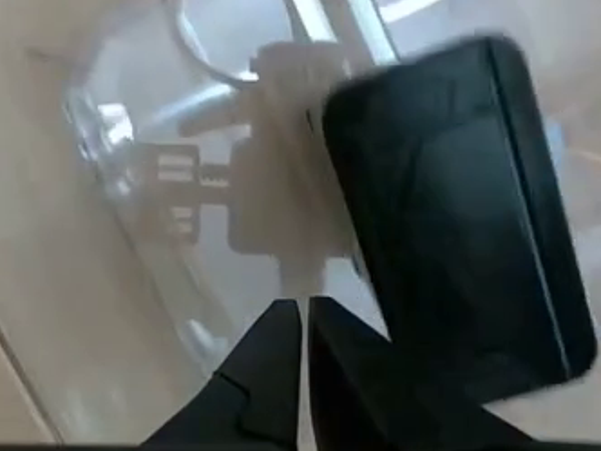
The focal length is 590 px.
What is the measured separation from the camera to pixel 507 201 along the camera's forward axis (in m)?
0.13

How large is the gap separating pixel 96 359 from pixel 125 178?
0.06m

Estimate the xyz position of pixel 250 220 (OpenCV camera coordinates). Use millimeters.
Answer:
(-16, -2, 176)

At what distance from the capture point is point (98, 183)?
0.17m

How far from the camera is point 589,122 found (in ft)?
0.56

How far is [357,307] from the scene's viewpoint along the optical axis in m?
0.18

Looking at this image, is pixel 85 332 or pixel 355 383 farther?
pixel 85 332

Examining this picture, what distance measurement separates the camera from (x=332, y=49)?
0.545 ft

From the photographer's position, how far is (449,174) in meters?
0.14

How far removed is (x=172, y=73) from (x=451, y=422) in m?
0.13

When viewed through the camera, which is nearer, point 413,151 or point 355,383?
point 355,383

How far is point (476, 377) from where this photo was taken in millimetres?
140

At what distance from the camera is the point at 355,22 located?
165 millimetres

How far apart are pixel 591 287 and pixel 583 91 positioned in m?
0.06

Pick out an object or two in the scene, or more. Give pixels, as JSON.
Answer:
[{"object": "dark tin", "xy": [457, 218]}]

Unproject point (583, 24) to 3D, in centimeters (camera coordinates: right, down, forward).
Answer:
(7.7, -5.5, 16.7)

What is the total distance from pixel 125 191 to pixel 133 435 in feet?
0.27
